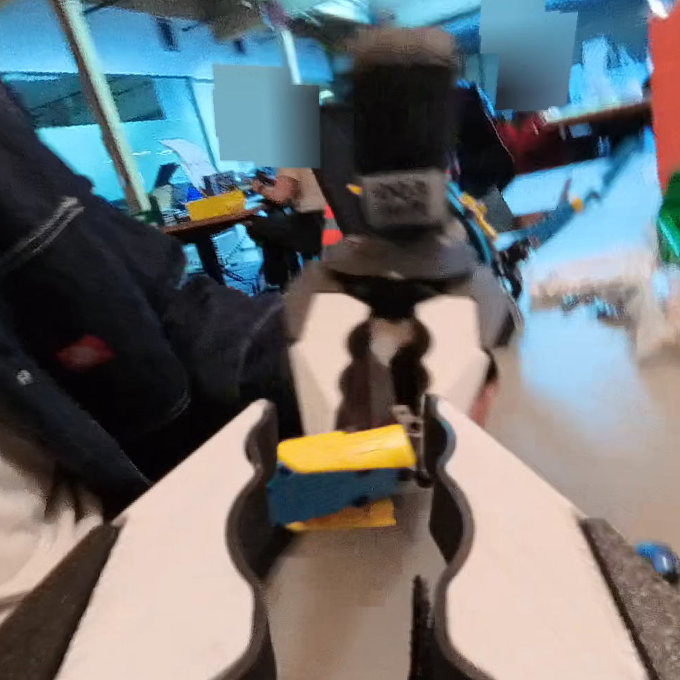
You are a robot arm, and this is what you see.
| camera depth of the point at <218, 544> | 84 millimeters |
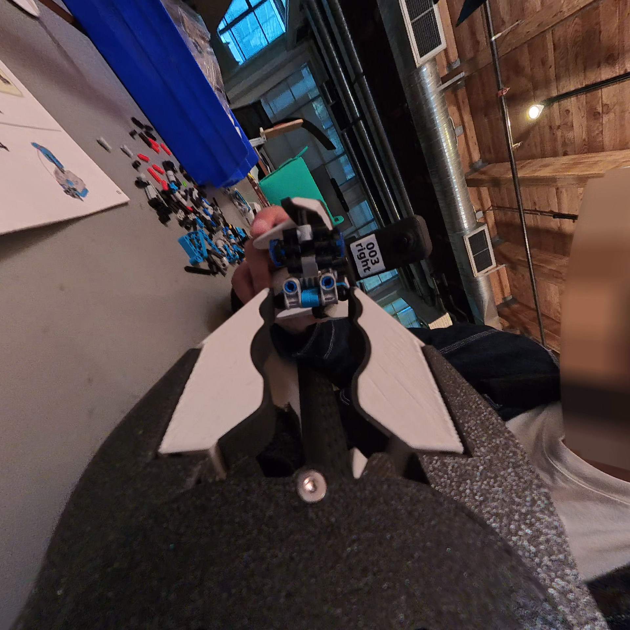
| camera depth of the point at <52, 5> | 290 millimeters |
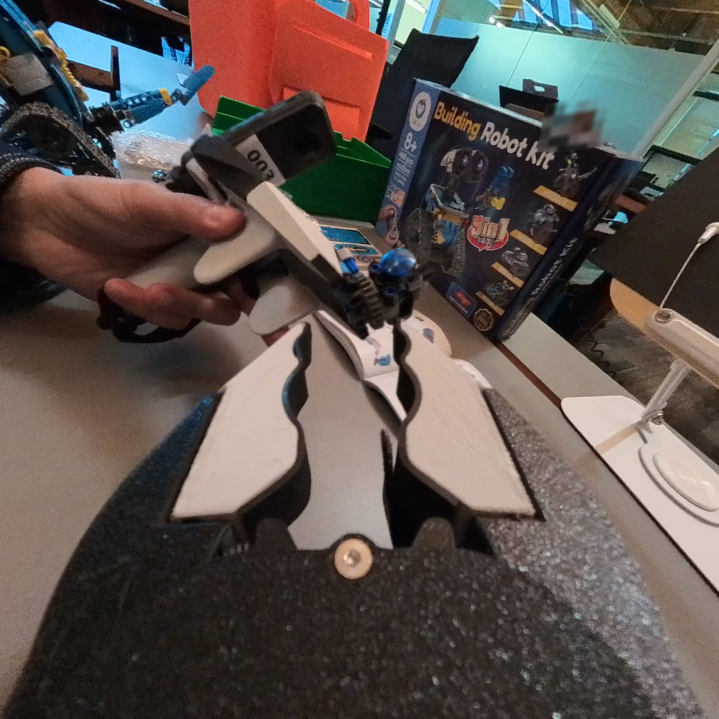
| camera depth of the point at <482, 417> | 84 millimeters |
